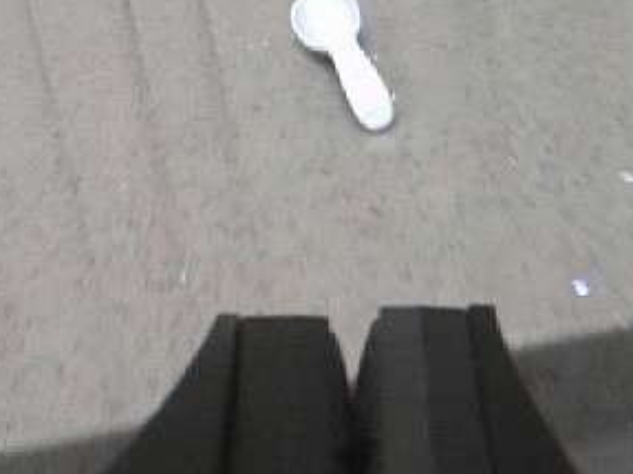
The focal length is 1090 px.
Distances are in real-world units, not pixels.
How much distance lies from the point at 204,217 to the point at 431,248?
0.098 metres

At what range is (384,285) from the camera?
1.182 ft

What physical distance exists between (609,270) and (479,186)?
0.245 ft

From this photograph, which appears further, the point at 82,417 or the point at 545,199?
the point at 545,199

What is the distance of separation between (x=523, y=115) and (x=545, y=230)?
9.5cm

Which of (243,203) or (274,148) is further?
(274,148)

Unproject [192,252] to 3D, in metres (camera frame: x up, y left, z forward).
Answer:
(-0.006, 0.045, 0.403)

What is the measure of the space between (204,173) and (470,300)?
15.8cm

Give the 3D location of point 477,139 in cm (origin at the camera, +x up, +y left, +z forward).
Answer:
(3.9, -6.6, 43.9)

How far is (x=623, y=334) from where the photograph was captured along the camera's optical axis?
32.2 centimetres

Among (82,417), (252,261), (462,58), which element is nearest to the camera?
(82,417)

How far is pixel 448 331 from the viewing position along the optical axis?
0.360ft

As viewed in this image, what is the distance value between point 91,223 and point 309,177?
0.290 ft

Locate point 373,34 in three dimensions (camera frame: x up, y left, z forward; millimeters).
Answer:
(108, -30, 570)

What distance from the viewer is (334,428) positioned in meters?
0.098

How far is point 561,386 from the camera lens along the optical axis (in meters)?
0.330

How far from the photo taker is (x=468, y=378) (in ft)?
0.336

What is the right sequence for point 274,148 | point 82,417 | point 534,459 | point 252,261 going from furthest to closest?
point 274,148
point 252,261
point 82,417
point 534,459

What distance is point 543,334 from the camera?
0.323m

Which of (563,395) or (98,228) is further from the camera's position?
(98,228)

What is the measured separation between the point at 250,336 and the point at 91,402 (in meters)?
0.236

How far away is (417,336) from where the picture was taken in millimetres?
109

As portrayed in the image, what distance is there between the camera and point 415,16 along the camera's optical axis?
1.914ft
